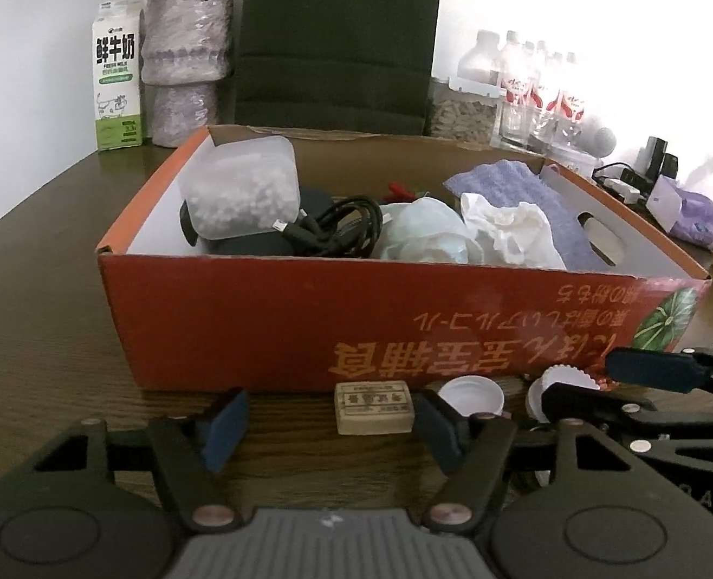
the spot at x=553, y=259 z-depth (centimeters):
21.7
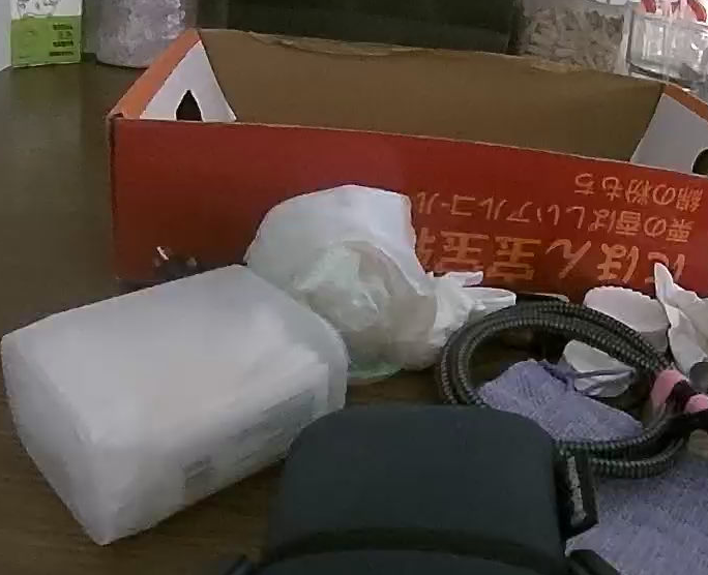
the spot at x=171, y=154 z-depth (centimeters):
28.7
